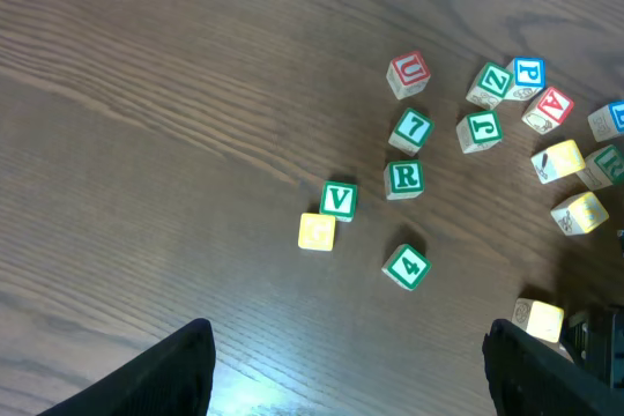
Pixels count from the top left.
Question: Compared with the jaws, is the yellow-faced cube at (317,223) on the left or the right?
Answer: Left.

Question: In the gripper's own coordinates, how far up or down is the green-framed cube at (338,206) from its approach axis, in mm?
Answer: 74 mm down.

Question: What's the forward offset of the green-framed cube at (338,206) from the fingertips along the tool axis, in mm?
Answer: 231 mm.

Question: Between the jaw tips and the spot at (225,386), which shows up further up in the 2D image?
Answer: The jaw tips.

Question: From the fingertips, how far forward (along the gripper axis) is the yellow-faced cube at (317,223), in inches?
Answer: 8.7 in.

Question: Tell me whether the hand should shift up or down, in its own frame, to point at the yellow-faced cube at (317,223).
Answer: Down.

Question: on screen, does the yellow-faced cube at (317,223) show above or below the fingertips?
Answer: Above.

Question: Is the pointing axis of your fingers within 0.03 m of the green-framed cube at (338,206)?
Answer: No.

